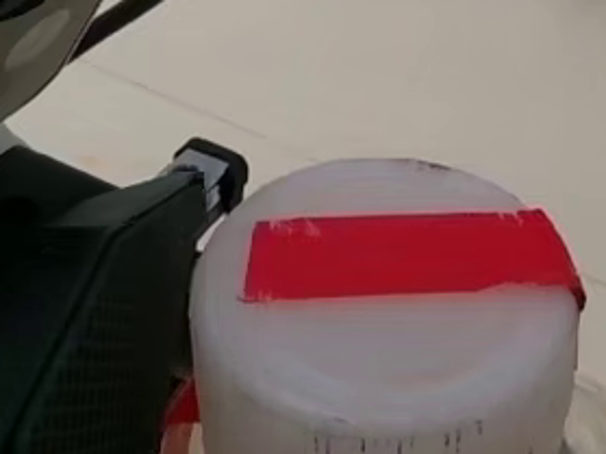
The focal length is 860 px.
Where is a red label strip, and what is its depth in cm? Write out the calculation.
Position in the image: (392, 255)
Edges: (251, 254), (570, 258)
Size in the image = √((570 − 251)² + (258 − 254)²) = 319 px
True size ≈ 3.5 cm
Distance from the camera = focal length × true size ÷ size in the image = 860 × 3.5 ÷ 319 = 9.4 cm
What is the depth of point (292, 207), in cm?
9.9
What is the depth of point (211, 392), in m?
0.086
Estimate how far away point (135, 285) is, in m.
0.074
